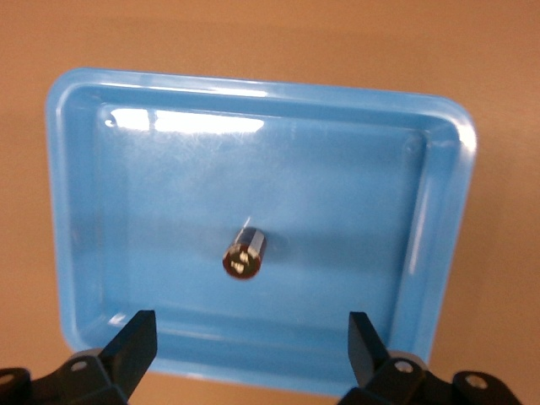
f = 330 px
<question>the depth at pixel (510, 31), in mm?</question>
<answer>247 mm.</answer>
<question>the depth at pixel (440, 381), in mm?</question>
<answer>105 mm.</answer>
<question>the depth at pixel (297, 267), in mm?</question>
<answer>302 mm.</answer>
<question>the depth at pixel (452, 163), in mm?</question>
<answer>247 mm.</answer>
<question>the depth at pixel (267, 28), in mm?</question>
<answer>259 mm.</answer>
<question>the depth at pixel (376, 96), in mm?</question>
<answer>233 mm.</answer>
